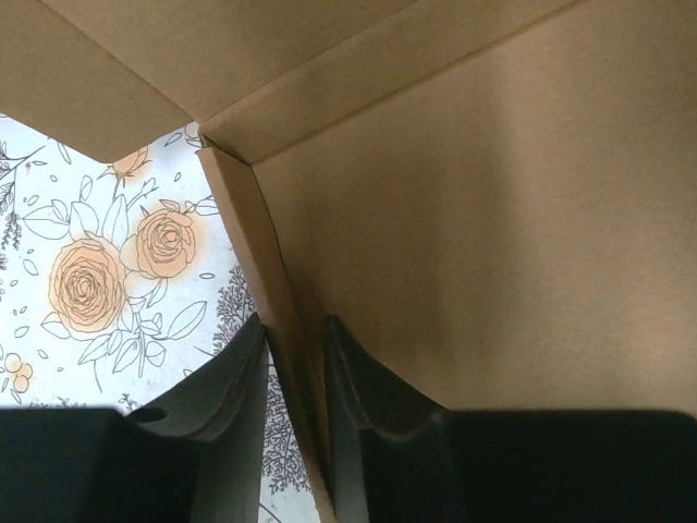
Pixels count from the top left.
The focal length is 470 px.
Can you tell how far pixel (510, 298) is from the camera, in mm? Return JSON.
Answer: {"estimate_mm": 142}
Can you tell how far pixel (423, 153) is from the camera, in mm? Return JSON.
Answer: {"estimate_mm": 146}
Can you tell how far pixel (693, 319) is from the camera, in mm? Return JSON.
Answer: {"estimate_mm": 131}
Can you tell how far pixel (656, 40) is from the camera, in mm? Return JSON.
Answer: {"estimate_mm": 131}
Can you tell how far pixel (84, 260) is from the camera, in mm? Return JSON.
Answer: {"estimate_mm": 180}
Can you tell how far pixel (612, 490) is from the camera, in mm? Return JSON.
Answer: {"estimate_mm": 32}
